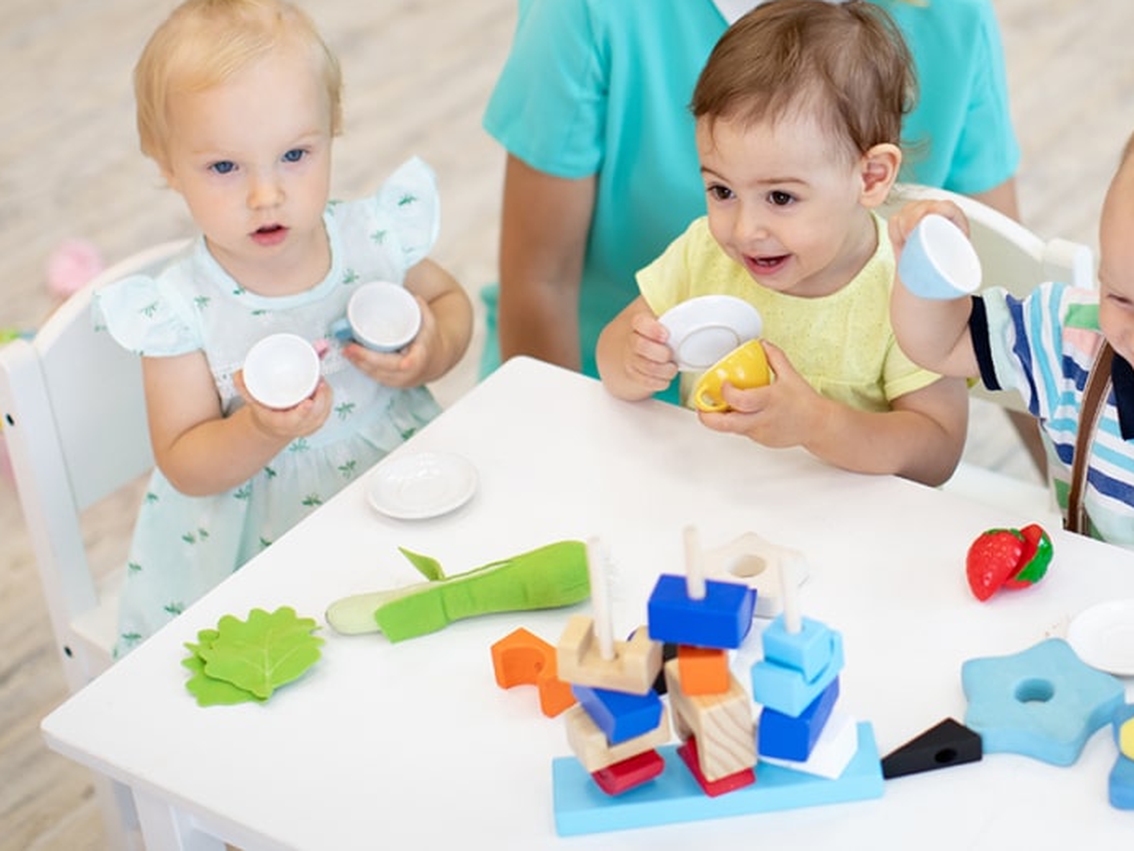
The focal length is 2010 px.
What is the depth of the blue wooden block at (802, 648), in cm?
111.6
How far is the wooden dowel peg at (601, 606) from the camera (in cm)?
111.6
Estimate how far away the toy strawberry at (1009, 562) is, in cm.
129.0
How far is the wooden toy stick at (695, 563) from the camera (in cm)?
110.5
